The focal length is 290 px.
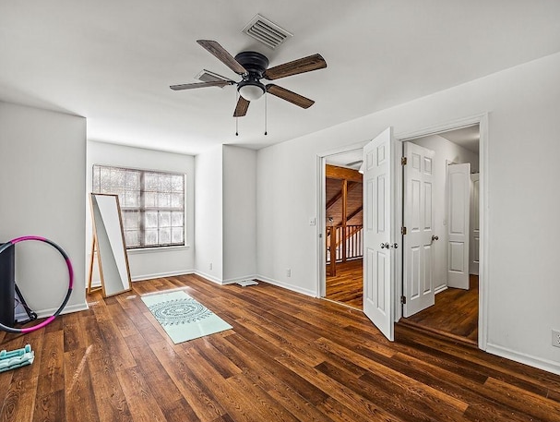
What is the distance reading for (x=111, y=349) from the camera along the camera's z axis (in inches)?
105

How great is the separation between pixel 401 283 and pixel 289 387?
1975mm

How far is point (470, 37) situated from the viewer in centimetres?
206

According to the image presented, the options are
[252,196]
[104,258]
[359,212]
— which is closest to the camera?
[104,258]

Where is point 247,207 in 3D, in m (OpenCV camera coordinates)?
(-0.61, -0.07, 5.45)

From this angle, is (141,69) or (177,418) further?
(141,69)

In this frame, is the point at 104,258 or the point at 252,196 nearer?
the point at 104,258

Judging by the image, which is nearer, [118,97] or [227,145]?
[118,97]

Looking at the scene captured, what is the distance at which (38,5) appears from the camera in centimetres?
176

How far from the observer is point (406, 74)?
2.60 metres

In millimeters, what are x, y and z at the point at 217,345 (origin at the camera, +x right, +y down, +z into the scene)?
(-598, 1286, 2733)

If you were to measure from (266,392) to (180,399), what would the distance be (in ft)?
1.92

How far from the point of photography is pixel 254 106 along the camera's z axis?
3368mm

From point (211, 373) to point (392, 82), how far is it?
3.03 meters

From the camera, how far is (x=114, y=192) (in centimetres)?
513

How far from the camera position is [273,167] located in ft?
17.0

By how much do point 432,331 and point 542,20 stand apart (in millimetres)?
2805

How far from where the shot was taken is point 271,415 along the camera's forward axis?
178 centimetres

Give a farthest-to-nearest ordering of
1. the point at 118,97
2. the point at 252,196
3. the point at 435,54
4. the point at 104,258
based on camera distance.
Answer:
the point at 252,196, the point at 104,258, the point at 118,97, the point at 435,54

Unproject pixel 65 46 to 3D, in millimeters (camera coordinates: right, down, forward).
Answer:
(-1625, -1247, 2195)

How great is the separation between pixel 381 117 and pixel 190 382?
11.0 ft

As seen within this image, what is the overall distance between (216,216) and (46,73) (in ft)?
10.2

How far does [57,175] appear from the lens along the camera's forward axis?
11.7 ft
